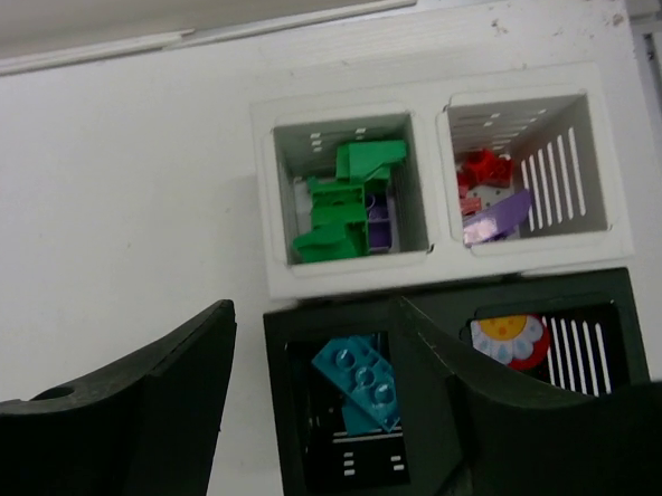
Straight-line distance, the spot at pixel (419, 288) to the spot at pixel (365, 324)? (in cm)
3.4 centimeters
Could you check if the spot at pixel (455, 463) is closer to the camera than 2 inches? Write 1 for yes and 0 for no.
0
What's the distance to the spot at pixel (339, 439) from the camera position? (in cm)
30.4 centimeters
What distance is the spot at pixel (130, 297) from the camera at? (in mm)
355 millimeters
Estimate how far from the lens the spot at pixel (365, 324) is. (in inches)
8.7 inches
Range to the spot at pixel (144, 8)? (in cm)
36.6 centimeters
